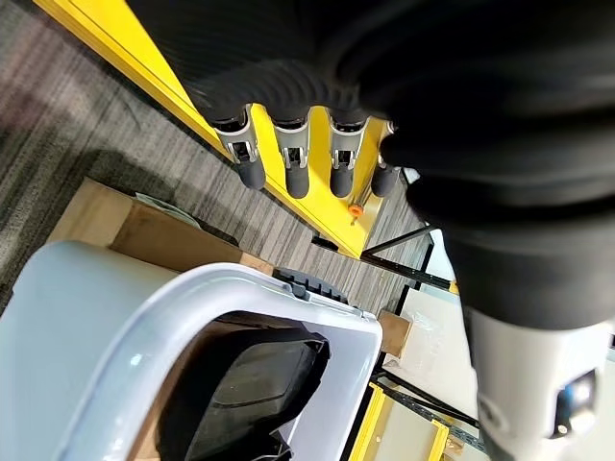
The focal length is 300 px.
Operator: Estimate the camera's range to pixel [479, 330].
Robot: Around 0.072 m.
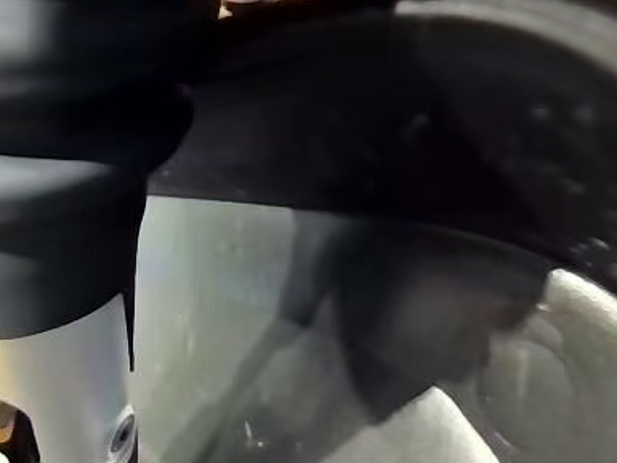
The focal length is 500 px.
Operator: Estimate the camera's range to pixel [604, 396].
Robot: Around 0.105 m.
